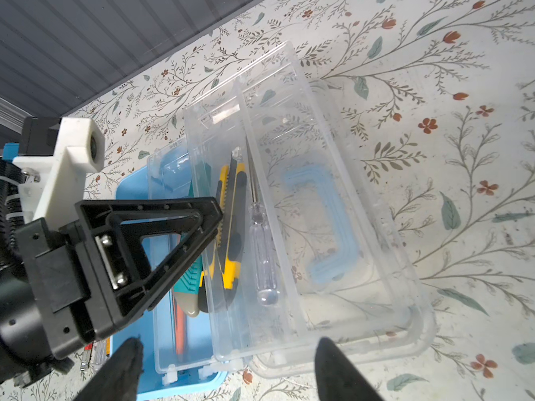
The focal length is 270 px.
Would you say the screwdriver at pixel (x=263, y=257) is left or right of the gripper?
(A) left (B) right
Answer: (B) right
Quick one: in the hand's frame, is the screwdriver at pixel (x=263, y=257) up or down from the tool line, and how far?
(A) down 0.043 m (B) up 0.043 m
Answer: (A) down 0.043 m
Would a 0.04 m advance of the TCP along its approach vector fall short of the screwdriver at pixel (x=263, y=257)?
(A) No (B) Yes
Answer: (B) Yes
